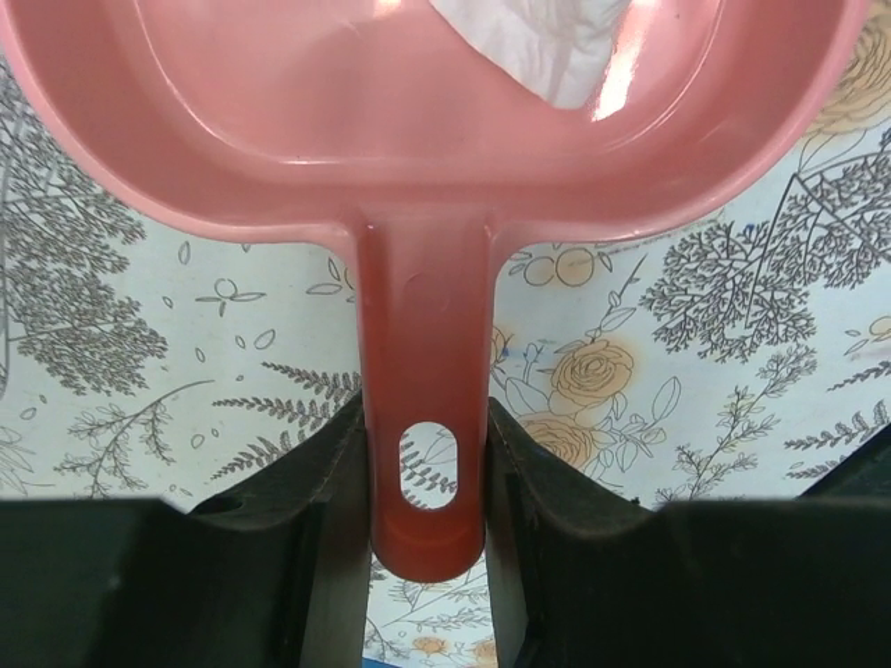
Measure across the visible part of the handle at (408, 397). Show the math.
Actual size ~ 2.6 cm
Edge pixels: (364, 399), (485, 394)
Size in pixels = sqrt((485 - 364)**2 + (399 - 394)**2) = 121 px
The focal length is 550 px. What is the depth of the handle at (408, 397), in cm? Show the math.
Depth = focal length * actual size / size in pixels = 550 * 2.6 / 121 = 11.8 cm
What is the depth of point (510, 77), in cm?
12.1
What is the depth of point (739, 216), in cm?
14.6
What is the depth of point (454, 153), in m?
0.13
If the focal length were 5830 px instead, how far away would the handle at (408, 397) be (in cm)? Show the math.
Depth = focal length * actual size / size in pixels = 5830 * 2.6 / 121 = 125.3 cm
